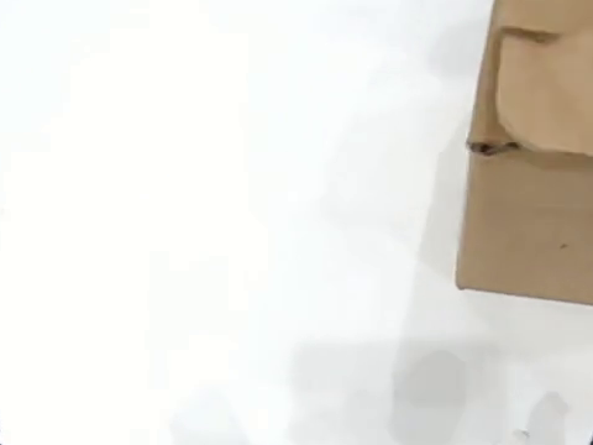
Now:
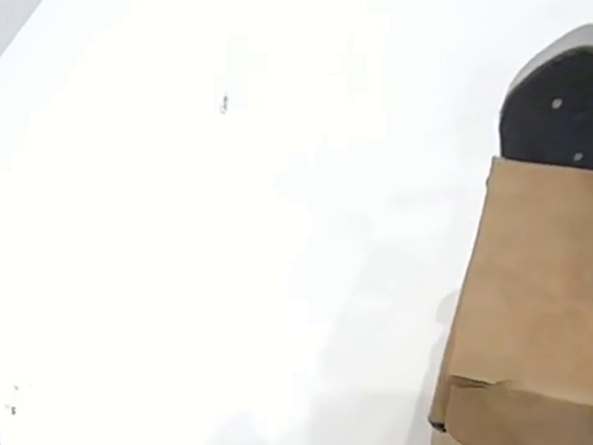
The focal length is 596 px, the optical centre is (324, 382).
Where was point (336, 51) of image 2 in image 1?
out of view
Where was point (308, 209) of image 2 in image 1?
[309, 15]
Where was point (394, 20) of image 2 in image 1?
out of view
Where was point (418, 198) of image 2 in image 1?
out of view
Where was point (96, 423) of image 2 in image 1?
[75, 250]
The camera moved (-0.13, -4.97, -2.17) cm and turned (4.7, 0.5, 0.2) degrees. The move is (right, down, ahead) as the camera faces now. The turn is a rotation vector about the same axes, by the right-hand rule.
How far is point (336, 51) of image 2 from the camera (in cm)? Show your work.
Match in image 1: out of view, so can't triangulate
Depth ≈ 29.0 cm
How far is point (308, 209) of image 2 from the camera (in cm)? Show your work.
Match in image 1: (309, 15)
Lens distortion: too large to triangulate
Depth ≈ 26.7 cm
